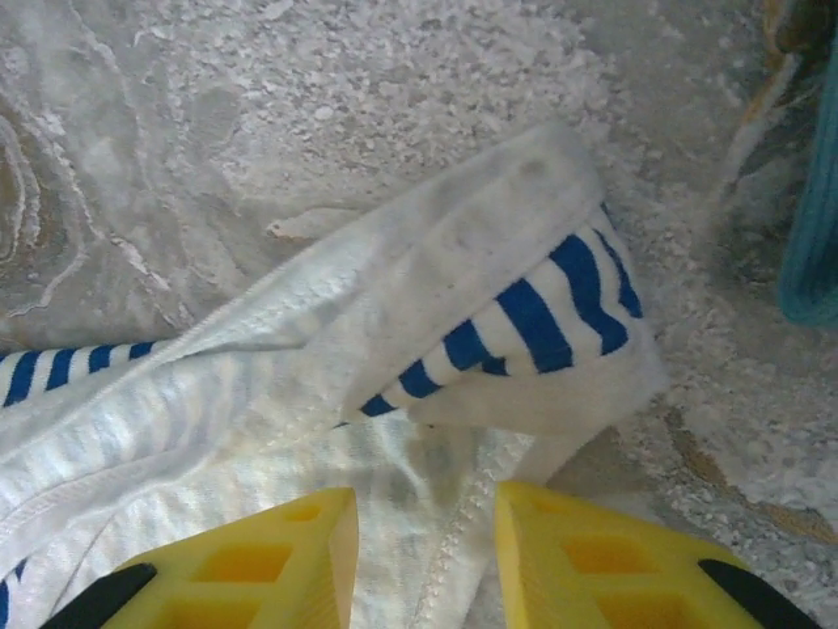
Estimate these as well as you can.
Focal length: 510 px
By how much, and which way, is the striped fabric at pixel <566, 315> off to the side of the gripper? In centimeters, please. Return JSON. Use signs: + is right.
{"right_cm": 2.0}
